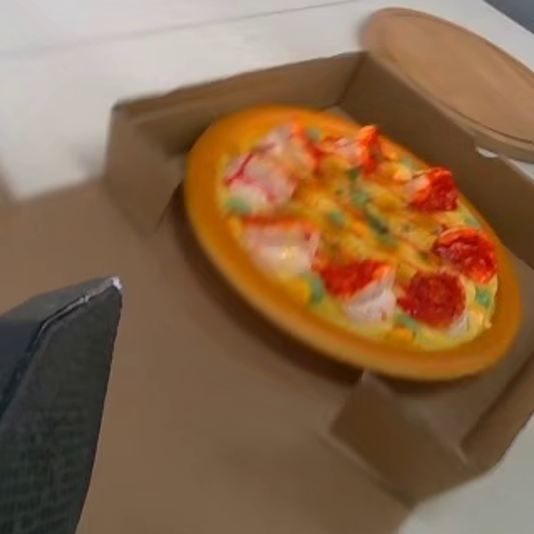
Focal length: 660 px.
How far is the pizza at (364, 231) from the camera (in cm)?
30.4
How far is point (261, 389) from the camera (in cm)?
25.8
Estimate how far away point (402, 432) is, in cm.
22.7
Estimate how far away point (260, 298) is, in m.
0.256
